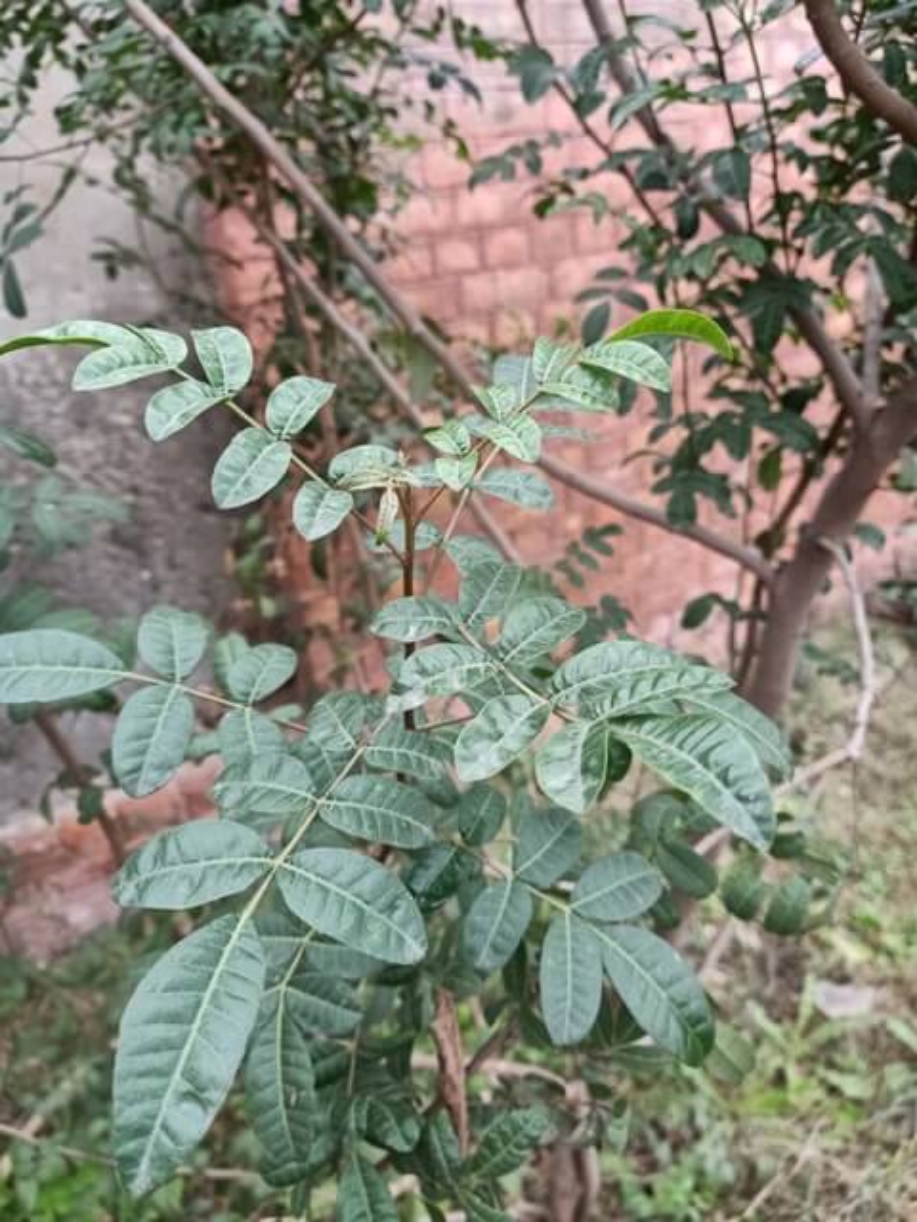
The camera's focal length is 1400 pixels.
* **the twig at (864, 676) depth:** 2.0 meters
* **foreground pick, the branch at (369, 361) vs the red brick at (503, 289):** the branch
* **max dimension of the red brick at (503, 289):** 0.2 meters
